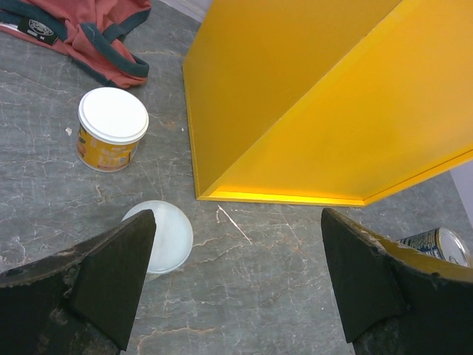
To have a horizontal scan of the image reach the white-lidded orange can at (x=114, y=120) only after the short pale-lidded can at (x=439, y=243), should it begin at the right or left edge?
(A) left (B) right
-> (B) right
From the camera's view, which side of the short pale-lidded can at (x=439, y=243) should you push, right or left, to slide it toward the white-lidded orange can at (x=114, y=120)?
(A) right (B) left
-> (A) right
